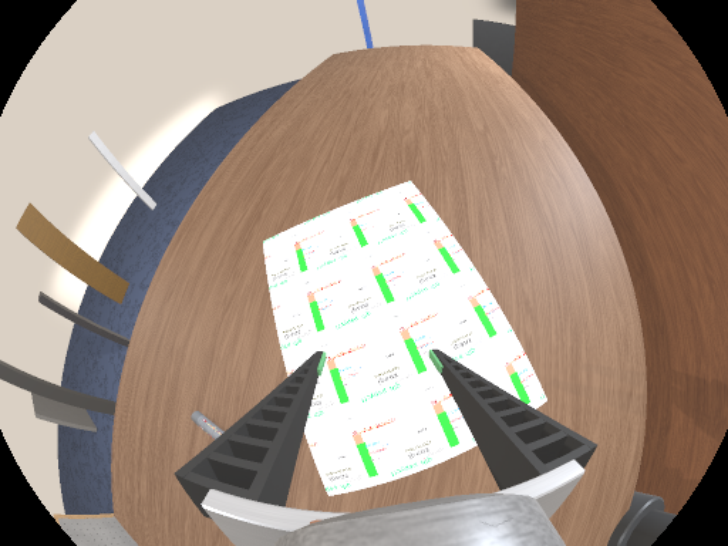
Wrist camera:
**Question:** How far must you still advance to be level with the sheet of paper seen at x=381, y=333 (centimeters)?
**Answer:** approx. 8.0 centimeters

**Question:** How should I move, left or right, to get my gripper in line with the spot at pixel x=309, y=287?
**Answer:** left

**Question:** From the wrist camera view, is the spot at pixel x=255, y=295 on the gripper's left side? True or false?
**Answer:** true

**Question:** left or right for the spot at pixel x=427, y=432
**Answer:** right

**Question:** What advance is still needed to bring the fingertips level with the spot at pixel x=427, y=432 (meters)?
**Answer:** approx. 0.022 meters

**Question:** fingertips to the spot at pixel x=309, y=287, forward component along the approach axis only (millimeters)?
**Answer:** approx. 121 millimeters

